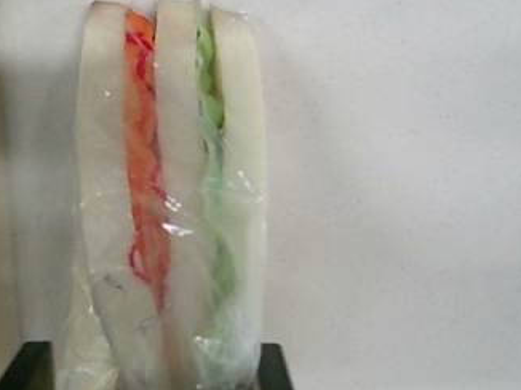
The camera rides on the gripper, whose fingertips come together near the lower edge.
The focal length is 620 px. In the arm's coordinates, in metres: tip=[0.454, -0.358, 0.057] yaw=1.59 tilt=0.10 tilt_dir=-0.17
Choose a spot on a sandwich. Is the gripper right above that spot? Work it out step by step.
Sandwich: at (165, 261)
Where the gripper would land: (154, 371)
Offset right in the picture ≈ 0.006 m
Offset up in the picture ≈ 0.039 m
Picture right, in the arm's axes = (cos(yaw), sin(yaw)) = (cos(1.59), sin(1.59)) = (-0.019, 1.000)
Picture up, in the arm's axes = (-sin(yaw), cos(yaw)) = (-1.000, -0.019)
Move = offset right × picture right + offset up × picture up = 0.006 × (-0.019, 1.000) + 0.039 × (-1.000, -0.019) = (-0.039, 0.005) m
Goal = tip + move = (0.454, -0.358) + (-0.039, 0.005) = (0.415, -0.353) m
Length of the move = √((-0.039)² + 0.005²) = 0.039 m
Lined up (within 0.02 m)? 0.039 ≥ 0.02, so no
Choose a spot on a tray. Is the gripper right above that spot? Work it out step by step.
Tray: at (453, 101)
Where the gripper would land: (154, 371)
Offset right in the picture ≈ 0.093 m
Offset up in the picture ≈ 0.062 m
Picture right, in the arm's axes = (cos(yaw), sin(yaw)) = (cos(1.59), sin(1.59)) = (-0.019, 1.000)
Picture up, in the arm's axes = (-sin(yaw), cos(yaw)) = (-1.000, -0.019)
Move = offset right × picture right + offset up × picture up = 0.093 × (-0.019, 1.000) + 0.062 × (-1.000, -0.019) = (-0.064, 0.092) m
Goal = tip + move = (0.454, -0.358) + (-0.064, 0.092) = (0.390, -0.266) m
Length of the move = √((-0.064)² + 0.092²) = 0.112 m
Lined up (within 0.02 m)? 0.112 ≥ 0.02, so no
